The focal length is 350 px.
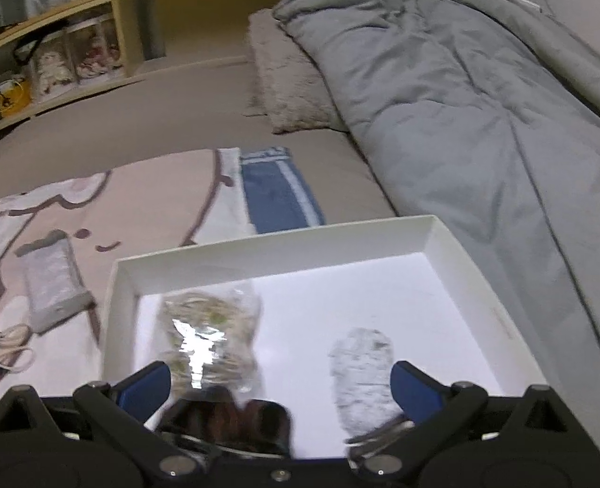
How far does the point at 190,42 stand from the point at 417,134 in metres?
0.98

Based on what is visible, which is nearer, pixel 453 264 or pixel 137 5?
pixel 453 264

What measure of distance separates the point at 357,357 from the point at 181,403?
0.12 meters

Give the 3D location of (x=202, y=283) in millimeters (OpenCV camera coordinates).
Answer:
(-91, 36, 317)

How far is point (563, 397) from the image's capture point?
0.20 meters

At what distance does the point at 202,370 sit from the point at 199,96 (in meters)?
0.69

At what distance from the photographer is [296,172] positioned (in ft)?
1.50

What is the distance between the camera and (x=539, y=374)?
0.690ft

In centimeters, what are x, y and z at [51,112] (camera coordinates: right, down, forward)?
(-70.4, -40.0, 77.2)

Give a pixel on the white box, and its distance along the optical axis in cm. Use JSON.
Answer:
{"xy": [479, 280], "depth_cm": 28.5}

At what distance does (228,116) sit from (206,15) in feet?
2.03

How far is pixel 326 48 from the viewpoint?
1.727ft

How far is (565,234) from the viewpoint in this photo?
0.789ft

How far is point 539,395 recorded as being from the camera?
7.1 centimetres

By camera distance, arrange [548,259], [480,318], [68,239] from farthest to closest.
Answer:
[68,239] → [480,318] → [548,259]

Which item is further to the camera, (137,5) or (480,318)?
(137,5)

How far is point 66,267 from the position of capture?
32.4 centimetres

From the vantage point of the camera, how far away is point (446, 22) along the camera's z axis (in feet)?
1.63
